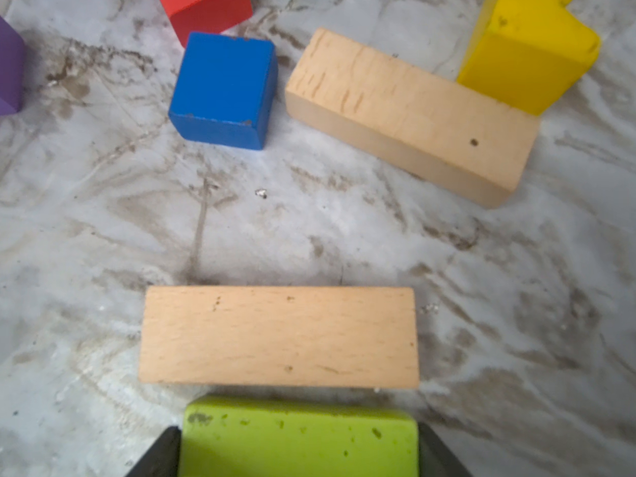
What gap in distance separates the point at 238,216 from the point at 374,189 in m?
0.047

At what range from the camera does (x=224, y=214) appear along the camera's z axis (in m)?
0.115

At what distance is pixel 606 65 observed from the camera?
129 millimetres

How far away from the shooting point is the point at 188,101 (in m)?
0.108

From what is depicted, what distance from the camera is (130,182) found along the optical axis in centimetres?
11.7

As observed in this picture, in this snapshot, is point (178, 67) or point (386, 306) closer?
point (386, 306)

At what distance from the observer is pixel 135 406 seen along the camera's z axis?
0.329 ft

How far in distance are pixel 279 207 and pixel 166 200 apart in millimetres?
39

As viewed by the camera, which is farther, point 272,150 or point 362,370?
point 272,150

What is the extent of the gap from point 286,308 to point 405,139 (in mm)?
59

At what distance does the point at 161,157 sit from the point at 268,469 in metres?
0.098

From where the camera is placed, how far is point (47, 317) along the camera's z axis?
106 millimetres

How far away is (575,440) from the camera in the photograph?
3.93 inches

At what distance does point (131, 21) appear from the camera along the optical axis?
133 mm

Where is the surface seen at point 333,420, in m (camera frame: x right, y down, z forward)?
(0.004, 0.043, 0.086)

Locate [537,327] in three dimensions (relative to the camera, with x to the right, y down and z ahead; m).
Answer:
(0.066, 0.025, 0.107)

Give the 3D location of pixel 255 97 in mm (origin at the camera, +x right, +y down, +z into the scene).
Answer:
(-20, -41, 108)

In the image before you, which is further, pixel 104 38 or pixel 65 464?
pixel 104 38

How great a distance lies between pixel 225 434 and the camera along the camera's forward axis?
0.279 feet

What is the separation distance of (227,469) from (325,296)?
48 mm

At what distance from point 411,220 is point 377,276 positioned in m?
0.021
